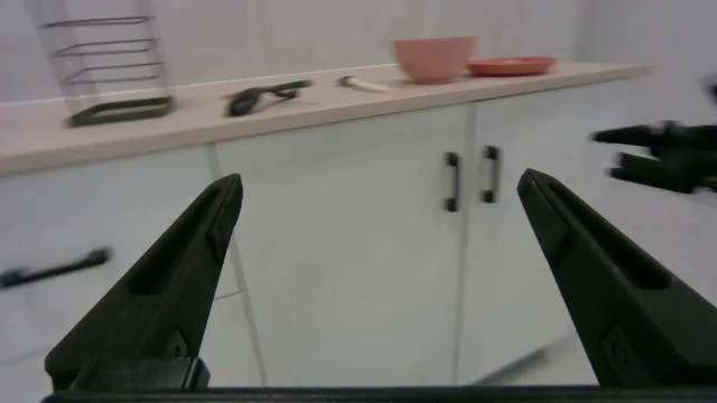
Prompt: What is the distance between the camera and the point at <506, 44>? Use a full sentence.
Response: The point at <506, 44> appears at a camera distance of 51.1 inches.

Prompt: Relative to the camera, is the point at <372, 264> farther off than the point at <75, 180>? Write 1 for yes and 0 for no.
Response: 1

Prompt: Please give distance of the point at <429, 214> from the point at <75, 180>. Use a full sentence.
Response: The direct distance between the point at <429, 214> and the point at <75, 180> works out to 19.3 inches.

